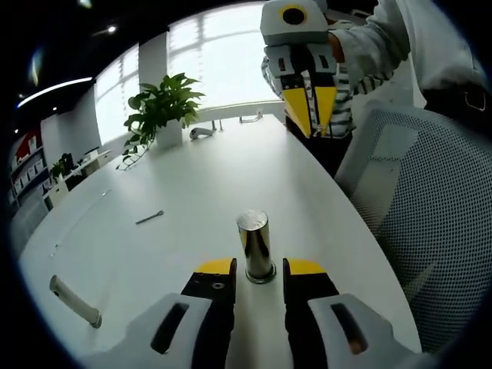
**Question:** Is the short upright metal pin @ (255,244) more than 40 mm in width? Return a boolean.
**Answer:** False

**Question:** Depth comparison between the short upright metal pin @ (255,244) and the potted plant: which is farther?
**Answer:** The potted plant is farther.

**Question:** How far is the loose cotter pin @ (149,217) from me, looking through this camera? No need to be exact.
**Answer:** 209 mm, roughly.

